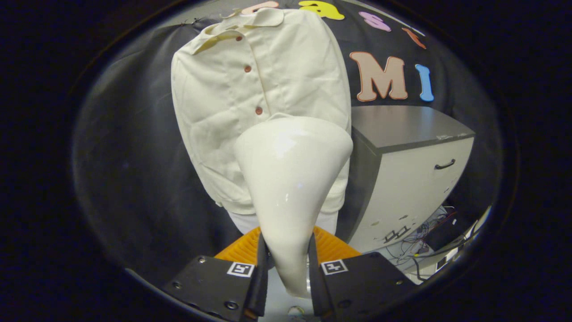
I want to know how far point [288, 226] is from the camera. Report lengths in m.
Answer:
0.098 metres
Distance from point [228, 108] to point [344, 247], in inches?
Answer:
9.7 inches
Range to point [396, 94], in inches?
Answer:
19.2 inches
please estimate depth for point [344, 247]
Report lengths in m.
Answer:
0.087 metres
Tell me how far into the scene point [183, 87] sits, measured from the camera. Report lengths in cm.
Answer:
17.2 centimetres
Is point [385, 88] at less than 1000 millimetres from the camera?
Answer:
yes
